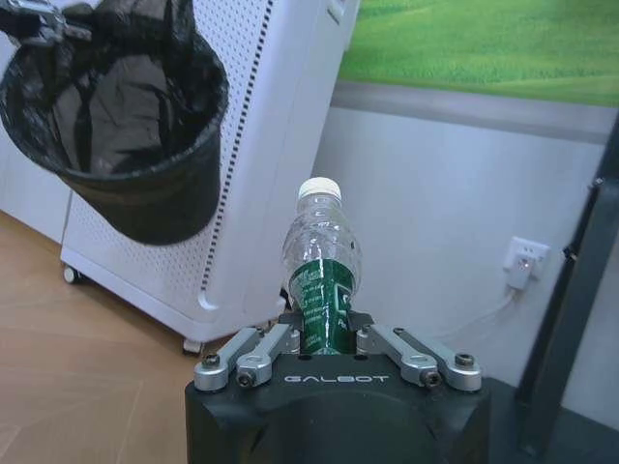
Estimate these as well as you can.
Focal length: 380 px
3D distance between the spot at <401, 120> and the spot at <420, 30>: 0.26m
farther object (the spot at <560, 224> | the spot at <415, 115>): the spot at <415, 115>
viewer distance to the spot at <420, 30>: 1.08m
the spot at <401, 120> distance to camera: 1.11m
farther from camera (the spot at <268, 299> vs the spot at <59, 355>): the spot at <268, 299>
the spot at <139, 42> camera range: 0.45m
